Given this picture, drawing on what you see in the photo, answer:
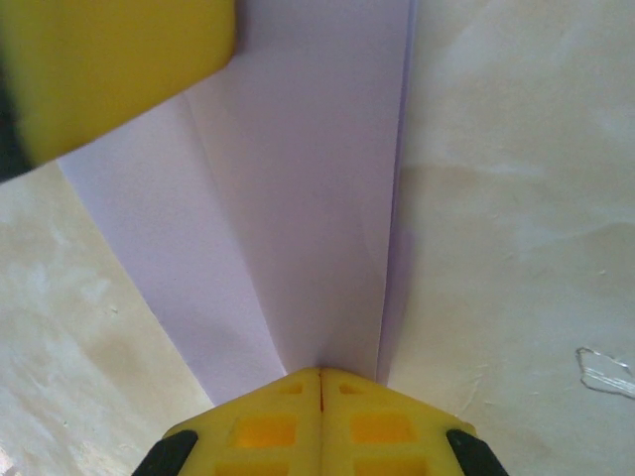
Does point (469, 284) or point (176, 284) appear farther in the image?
point (176, 284)

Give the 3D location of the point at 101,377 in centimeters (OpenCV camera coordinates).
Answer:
(-7.3, 4.6, 13.1)

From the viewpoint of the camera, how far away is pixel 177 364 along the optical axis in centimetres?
11.4

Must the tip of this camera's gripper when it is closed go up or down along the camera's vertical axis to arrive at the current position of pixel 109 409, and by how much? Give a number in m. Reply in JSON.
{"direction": "down", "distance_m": 0.023}

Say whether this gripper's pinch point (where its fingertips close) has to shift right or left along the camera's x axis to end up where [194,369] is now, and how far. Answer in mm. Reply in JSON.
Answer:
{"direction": "left", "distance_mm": 36}

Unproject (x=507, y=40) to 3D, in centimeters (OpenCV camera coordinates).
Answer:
(3.0, -3.2, 6.2)

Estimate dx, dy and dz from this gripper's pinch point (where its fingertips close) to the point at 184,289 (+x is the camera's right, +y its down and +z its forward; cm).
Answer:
(-3.6, -2.3, 1.1)

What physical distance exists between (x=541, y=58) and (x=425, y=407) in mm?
62

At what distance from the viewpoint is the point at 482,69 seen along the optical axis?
64mm

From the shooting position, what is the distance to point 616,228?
0.204ft

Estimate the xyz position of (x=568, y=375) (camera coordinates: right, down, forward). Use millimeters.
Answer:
(46, 24, 71)

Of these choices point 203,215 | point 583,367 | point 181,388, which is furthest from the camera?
point 181,388

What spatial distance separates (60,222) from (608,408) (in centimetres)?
14.6

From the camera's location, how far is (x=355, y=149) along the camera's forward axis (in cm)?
7.4

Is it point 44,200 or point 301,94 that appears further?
point 44,200

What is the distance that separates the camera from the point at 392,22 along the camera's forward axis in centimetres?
6.7

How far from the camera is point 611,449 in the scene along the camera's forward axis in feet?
0.23

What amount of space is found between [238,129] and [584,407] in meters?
0.09

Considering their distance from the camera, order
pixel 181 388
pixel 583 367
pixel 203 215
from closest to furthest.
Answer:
pixel 583 367
pixel 203 215
pixel 181 388

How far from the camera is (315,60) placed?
0.07 metres

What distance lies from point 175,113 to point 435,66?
0.06m

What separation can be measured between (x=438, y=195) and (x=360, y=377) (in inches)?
1.66

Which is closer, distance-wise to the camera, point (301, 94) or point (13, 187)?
point (301, 94)

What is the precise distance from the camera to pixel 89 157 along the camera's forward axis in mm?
107

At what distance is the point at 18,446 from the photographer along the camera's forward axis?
0.17 metres

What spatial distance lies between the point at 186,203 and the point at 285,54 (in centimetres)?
4.3

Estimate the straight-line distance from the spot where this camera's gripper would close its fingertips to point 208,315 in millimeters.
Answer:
35
